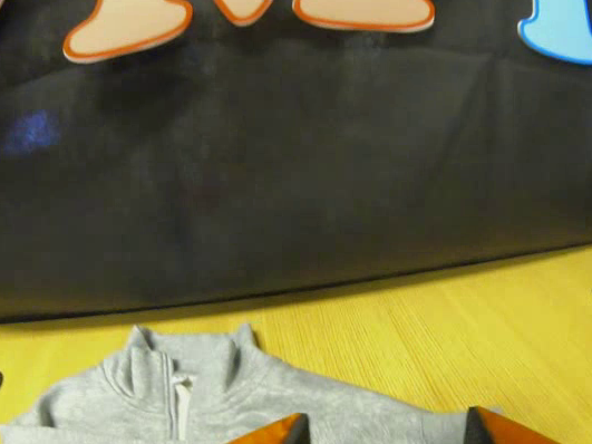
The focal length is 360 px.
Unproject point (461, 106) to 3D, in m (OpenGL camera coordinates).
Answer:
(0.164, 0.144, -0.330)

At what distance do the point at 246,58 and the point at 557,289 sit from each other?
48.1 centimetres

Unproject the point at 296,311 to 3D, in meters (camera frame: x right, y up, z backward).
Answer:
(-0.003, -0.120, -0.413)

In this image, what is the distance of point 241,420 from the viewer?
0.866ft

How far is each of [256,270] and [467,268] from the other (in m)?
0.280

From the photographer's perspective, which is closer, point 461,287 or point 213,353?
point 213,353

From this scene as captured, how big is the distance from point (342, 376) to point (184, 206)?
0.834 feet

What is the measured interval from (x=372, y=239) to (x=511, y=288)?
0.198 metres

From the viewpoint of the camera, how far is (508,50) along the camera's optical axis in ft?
0.990

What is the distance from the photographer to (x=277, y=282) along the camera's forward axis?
0.429m

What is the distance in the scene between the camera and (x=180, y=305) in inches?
16.74

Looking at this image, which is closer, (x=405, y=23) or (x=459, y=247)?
(x=405, y=23)

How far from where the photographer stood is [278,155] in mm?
363

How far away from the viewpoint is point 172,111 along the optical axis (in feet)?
1.049

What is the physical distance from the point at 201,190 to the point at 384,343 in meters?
0.265

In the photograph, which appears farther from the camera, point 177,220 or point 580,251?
point 580,251

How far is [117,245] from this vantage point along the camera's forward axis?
0.367 m

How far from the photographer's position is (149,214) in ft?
1.193

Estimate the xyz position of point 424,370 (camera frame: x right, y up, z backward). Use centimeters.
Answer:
(11.7, -16.1, -29.6)

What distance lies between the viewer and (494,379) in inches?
10.46

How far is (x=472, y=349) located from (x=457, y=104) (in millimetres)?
295
